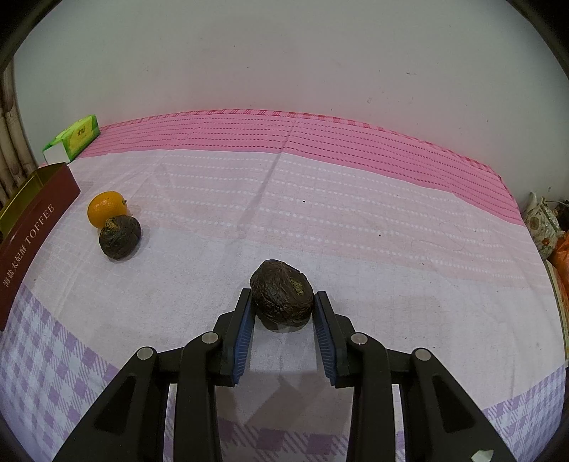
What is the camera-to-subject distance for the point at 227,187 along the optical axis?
198 millimetres

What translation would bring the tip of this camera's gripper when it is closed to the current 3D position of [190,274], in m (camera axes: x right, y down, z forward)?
(-0.064, -0.014, 0.008)

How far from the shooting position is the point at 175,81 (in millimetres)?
304

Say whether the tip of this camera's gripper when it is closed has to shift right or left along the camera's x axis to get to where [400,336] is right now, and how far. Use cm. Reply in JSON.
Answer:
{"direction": "right", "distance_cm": 7.3}

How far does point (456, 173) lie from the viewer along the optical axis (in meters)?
0.259

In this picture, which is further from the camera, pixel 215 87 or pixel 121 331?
pixel 215 87

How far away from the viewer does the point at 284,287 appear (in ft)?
0.352

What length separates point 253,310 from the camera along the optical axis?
11.4 centimetres

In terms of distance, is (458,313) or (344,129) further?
(344,129)

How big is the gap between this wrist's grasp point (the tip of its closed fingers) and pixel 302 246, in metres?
0.045

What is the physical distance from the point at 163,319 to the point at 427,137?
46.6 cm

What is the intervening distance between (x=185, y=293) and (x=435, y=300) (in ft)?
0.579

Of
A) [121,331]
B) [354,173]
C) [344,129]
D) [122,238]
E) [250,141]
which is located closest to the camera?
[121,331]

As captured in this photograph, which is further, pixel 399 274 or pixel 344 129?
pixel 344 129

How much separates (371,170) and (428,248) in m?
0.118

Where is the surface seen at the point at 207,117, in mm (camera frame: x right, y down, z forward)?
(-133, -217, 323)

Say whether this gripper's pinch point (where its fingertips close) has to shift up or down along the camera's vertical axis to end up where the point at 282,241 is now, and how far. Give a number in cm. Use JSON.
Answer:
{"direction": "up", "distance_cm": 3.7}

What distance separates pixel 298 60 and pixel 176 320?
1.268 ft

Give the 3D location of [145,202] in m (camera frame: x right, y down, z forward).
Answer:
(-0.137, -0.039, 0.183)

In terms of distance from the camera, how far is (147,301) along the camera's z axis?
122 mm

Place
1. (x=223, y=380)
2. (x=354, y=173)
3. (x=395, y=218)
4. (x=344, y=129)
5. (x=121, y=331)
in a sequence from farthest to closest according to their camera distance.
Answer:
(x=344, y=129), (x=354, y=173), (x=395, y=218), (x=121, y=331), (x=223, y=380)

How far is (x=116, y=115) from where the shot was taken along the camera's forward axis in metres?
0.354

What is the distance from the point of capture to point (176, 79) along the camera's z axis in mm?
301

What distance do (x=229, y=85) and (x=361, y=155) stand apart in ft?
0.875

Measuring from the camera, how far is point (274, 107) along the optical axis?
33.7 cm

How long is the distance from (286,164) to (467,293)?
21.9 centimetres

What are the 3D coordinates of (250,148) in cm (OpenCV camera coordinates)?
(-4.1, -11.4, 25.0)
